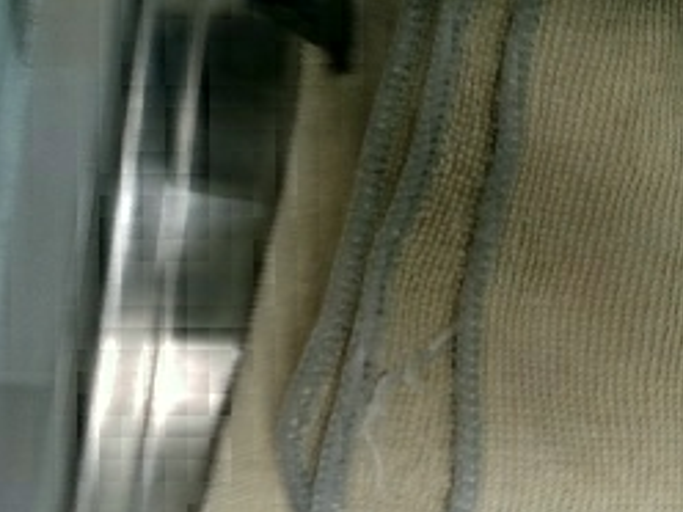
Question: hey which is further back, the toaster oven at 169,268 or the spot at pixel 488,279
[A] the toaster oven at 169,268
[B] the spot at pixel 488,279
Answer: A

Question: hey which is further back, the spot at pixel 83,249 or the spot at pixel 513,375
[A] the spot at pixel 513,375
[B] the spot at pixel 83,249
Answer: B

Question: hey which is further back, the spot at pixel 23,507 or the spot at pixel 469,474
[A] the spot at pixel 469,474
[B] the spot at pixel 23,507
Answer: B

Question: Work out how far the towel at 582,282 is from the toaster oven at 169,268.
[A] 4.4 cm
[B] 7.9 cm
Answer: B

Question: Please determine how far apart the spot at pixel 488,279 and the spot at pixel 469,474 are.
[A] 3.3 cm
[B] 1.9 cm
Answer: A

Question: Depth to the towel at 582,282, please.
[A] 9.0 cm
[B] 14.7 cm
[C] 5.5 cm
Answer: B

Question: What's the straight distance from the spot at pixel 513,375 over to the spot at pixel 348,254?
[A] 1.9 cm
[B] 3.5 cm
Answer: B

Question: So how far away from us is the spot at pixel 348,254 in this picture?
[A] 9.9 cm
[B] 4.4 cm
[C] 14.8 cm
[D] 6.6 cm
Answer: C

